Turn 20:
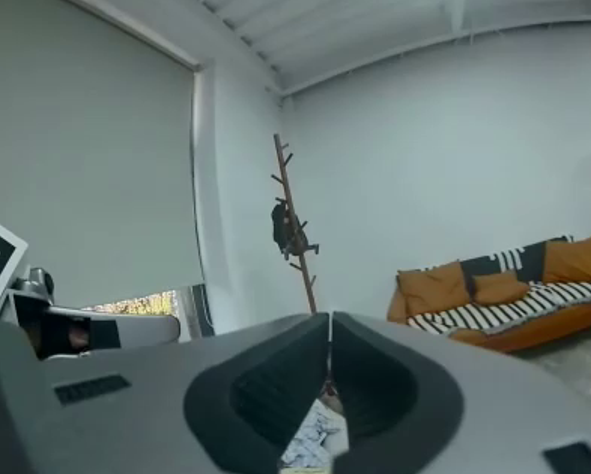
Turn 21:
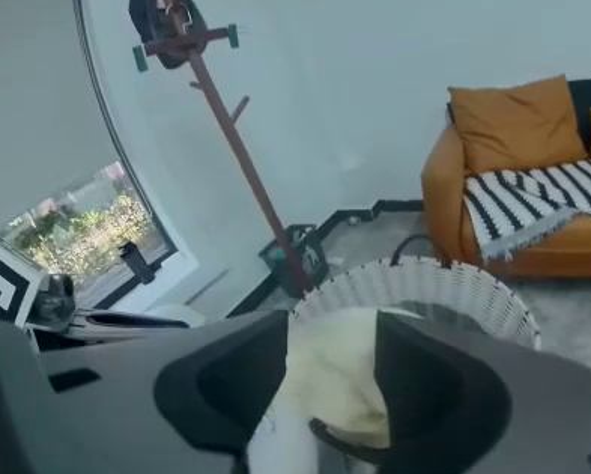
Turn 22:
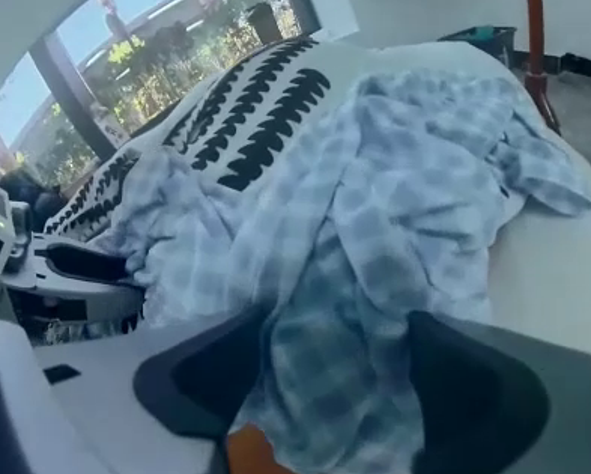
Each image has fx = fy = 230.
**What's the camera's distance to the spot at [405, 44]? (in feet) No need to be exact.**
2 feet.

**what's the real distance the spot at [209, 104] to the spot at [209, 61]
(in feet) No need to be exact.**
2 feet.

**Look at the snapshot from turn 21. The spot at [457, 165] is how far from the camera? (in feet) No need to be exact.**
2 feet.

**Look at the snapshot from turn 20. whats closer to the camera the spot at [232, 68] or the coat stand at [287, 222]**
The coat stand at [287, 222].

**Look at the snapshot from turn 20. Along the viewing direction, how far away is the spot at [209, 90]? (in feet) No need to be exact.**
5 feet.

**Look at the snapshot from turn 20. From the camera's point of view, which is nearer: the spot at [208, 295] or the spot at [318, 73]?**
The spot at [208, 295].

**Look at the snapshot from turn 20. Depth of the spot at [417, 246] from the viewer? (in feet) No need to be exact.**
6 feet.

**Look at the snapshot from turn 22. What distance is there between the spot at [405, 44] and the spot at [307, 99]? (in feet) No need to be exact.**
2 feet.

